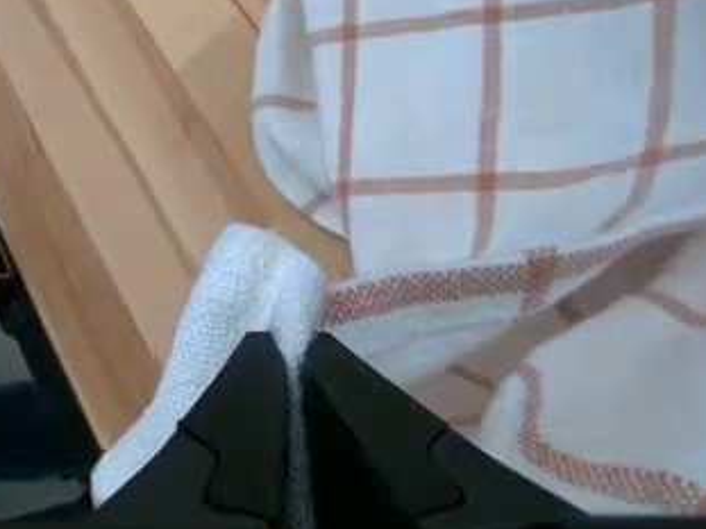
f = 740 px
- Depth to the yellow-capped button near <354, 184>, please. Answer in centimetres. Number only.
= not in frame
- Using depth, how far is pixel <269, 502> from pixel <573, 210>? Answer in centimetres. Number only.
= 23.3
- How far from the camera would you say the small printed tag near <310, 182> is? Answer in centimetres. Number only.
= not in view
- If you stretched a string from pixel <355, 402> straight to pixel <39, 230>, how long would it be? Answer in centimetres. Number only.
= 35.9
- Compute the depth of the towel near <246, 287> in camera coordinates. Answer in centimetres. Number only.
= 10.9
